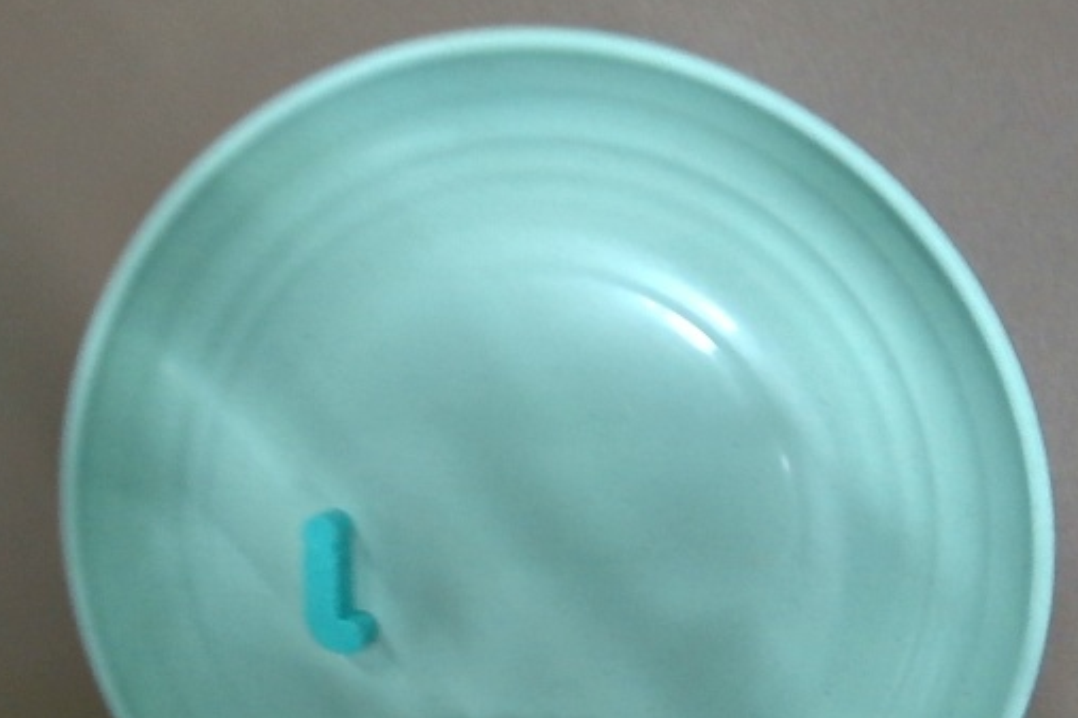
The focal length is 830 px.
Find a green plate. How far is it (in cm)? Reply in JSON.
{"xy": [658, 402], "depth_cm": 16.9}
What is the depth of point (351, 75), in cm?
14.8
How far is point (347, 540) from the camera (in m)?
0.187
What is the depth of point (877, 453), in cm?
15.9
